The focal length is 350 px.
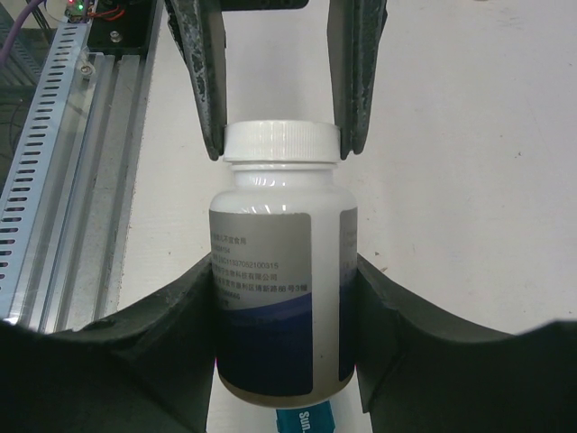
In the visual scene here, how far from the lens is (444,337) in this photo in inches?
2.44

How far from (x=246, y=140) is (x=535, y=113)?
1.444 feet

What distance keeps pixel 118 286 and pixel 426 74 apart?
16.28 inches

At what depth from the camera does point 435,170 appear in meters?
0.368

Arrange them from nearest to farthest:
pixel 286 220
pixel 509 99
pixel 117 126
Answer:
1. pixel 286 220
2. pixel 117 126
3. pixel 509 99

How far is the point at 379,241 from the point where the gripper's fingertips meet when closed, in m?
0.201

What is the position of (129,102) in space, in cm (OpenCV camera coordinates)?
(-18.2, -13.2, 39.4)

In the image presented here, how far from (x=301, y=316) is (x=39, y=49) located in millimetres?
504

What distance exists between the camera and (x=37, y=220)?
330 millimetres

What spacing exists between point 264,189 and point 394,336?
5.3 cm

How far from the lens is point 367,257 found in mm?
325

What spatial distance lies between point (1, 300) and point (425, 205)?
0.396 meters

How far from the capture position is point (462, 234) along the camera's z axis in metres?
0.338

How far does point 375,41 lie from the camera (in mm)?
104

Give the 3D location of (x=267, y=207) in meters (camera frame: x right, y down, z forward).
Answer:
(-0.006, -0.003, 0.100)

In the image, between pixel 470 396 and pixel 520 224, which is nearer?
pixel 470 396

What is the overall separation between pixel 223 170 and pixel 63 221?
0.158 m

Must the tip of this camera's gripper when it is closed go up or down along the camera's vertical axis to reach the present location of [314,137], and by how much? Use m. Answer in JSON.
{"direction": "up", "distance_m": 0.042}

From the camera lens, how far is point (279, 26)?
45.0 cm

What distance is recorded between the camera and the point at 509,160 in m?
0.377

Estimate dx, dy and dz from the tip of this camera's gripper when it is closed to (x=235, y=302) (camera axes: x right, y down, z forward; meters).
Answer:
(-0.015, 0.008, -0.043)

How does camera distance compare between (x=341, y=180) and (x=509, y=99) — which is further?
(x=509, y=99)

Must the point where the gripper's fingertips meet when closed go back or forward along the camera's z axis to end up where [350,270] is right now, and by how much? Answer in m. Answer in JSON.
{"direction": "back", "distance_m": 0.037}

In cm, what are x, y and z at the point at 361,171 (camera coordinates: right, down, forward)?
(7.5, -4.9, 36.3)

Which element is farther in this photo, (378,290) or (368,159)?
(368,159)

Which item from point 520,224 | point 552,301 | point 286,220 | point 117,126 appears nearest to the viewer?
point 286,220

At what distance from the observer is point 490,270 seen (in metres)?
0.324
